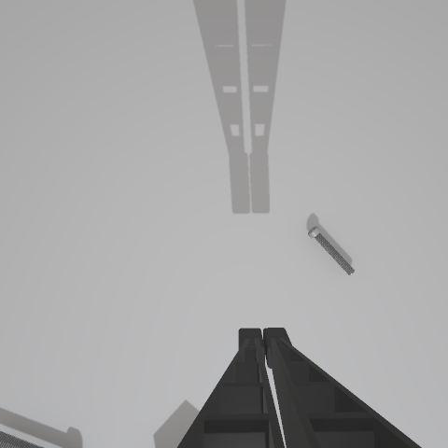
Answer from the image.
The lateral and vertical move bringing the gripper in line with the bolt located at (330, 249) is 4.5 centimetres to the right and 3.8 centimetres up.
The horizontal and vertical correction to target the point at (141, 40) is 7.0 centimetres to the left and 16.4 centimetres up.
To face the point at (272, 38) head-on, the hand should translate 0.9 centimetres to the right and 16.5 centimetres up.
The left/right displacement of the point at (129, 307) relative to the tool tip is 8.1 centimetres to the left.
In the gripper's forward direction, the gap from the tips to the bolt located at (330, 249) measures 3.9 centimetres.
